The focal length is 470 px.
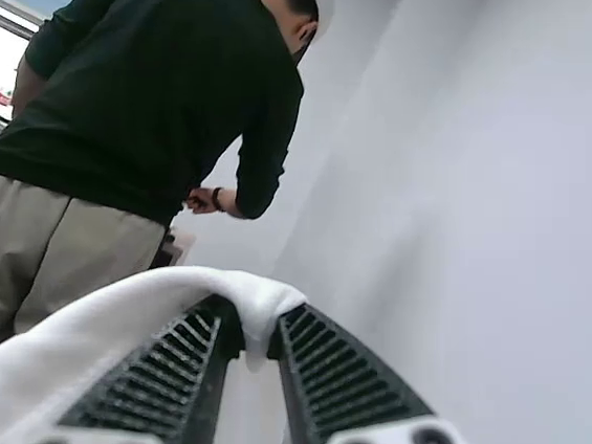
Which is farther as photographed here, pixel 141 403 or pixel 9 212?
pixel 9 212

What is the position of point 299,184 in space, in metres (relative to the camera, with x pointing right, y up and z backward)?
(0.012, 0.142, -1.808)

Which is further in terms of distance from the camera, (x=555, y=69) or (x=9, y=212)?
(x=555, y=69)

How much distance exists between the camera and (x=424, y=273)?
1.080m

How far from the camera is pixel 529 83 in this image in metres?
1.054

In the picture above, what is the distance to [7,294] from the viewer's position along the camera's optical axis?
0.758m

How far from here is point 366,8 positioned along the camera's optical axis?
1.843 m

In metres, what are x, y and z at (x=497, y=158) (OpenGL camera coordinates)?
(0.435, 0.138, -1.037)

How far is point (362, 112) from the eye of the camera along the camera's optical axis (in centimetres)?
172.8

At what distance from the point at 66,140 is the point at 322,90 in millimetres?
1241

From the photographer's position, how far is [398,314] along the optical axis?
109.9 centimetres

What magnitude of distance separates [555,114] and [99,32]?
2.812 ft

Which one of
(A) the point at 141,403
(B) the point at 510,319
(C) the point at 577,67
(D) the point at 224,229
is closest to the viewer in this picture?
(A) the point at 141,403

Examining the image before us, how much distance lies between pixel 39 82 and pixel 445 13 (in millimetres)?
1238

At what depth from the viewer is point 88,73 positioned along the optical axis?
74.9 centimetres

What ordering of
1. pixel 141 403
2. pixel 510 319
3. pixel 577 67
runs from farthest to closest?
pixel 577 67 → pixel 510 319 → pixel 141 403

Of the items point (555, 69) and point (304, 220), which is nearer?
point (555, 69)

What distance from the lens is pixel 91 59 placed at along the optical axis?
2.485 feet

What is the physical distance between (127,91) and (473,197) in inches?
28.99

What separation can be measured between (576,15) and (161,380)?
1215mm

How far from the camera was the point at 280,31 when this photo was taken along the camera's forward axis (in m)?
0.882

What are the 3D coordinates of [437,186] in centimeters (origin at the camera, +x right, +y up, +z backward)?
(35.0, 8.7, -118.1)

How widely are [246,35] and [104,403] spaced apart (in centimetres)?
82.6
